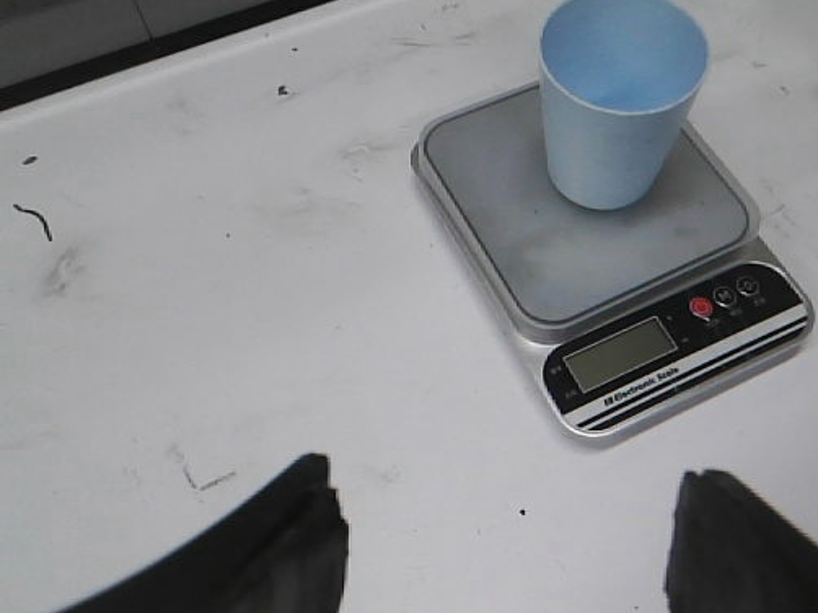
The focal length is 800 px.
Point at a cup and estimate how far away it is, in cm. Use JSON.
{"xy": [624, 54], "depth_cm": 38.6}
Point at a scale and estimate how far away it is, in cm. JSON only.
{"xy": [639, 307], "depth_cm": 40.3}
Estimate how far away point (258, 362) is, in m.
0.41
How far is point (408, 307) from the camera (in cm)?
42.4
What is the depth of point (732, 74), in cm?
51.5
